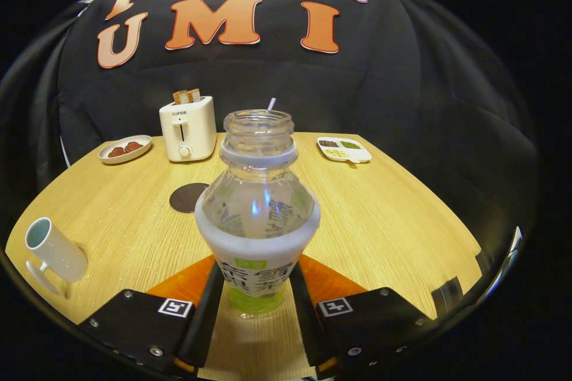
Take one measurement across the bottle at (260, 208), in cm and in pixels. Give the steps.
Actual size ≈ 5.7 cm
Opposite edges: (198, 228), (311, 193)
Size in pixels = sqrt((311 - 198)^2 + (228 - 193)^2) = 118 px
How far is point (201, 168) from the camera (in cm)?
45.2
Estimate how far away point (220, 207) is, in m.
0.08
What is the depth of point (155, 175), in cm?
41.8
